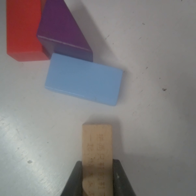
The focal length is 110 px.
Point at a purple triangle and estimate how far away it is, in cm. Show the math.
Position in the image: (60, 25)
Edge pixels: (42, 45), (78, 25)
Size in pixels = sqrt((78 - 42)^2 + (45 - 25)^2) = 41 px
Actual size ≈ 2.9 cm
Depth = focal length * actual size / size in pixels = 110 * 2.9 / 41 = 7.8 cm
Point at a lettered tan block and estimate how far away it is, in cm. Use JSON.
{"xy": [96, 142], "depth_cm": 8.3}
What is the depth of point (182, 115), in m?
0.101
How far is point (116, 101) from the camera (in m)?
0.086
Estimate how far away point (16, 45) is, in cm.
8.4
